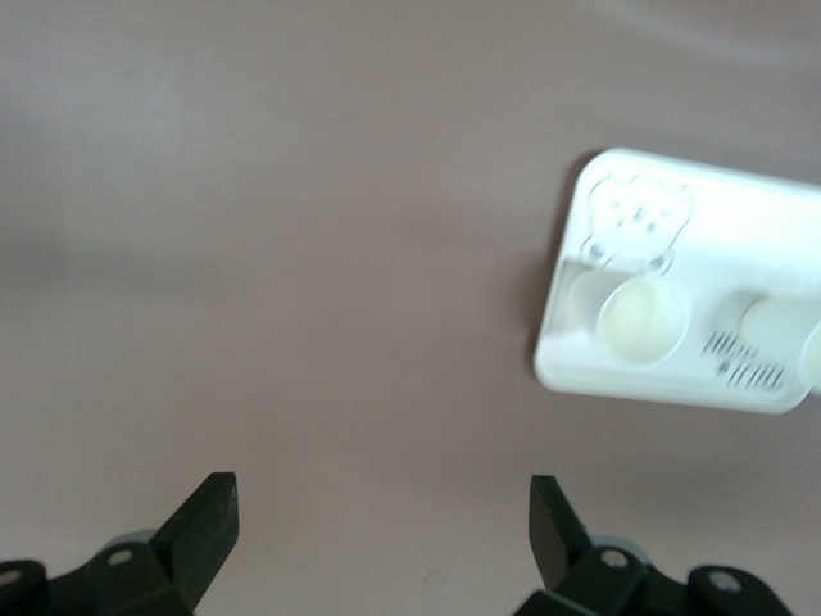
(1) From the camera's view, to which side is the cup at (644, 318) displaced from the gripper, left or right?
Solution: right
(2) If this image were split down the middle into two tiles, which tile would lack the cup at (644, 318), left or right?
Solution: left
